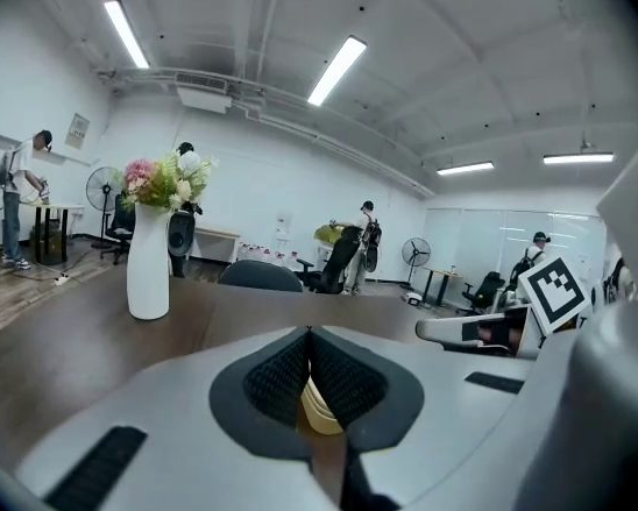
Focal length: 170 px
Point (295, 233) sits 3.26 metres from the camera.
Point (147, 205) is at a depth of 0.22 metres.
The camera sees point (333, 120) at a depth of 2.97 metres.
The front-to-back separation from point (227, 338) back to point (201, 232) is 1.71 metres.
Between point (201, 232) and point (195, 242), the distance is 0.85 metres.
